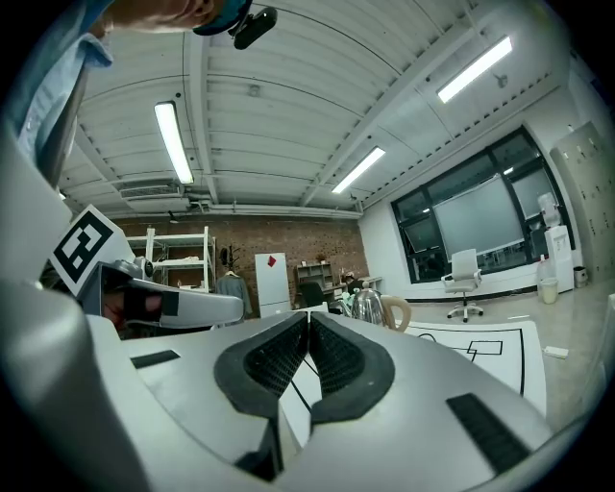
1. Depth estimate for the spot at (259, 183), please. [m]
Depth: 5.156 m.
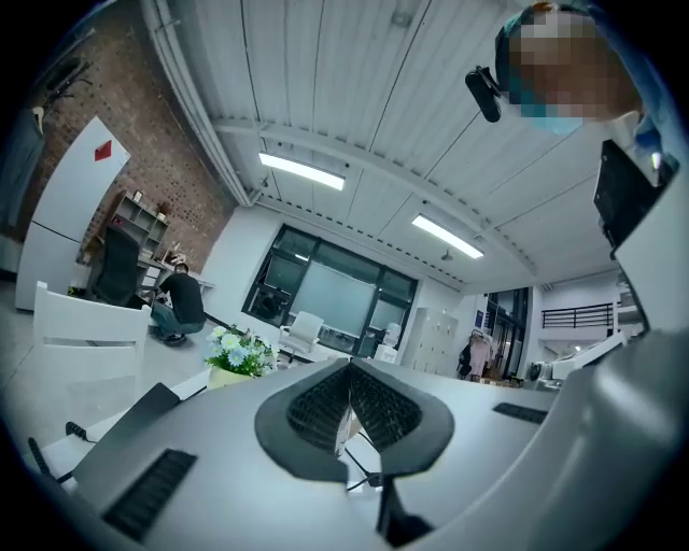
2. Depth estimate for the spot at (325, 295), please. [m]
Depth: 6.624 m.
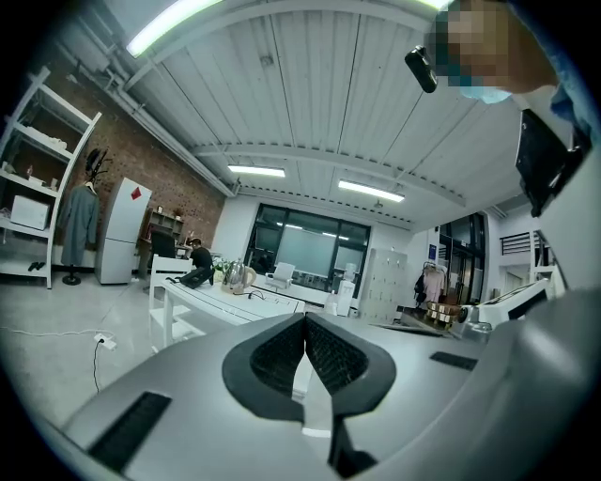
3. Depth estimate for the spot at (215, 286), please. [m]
Depth: 1.581 m.
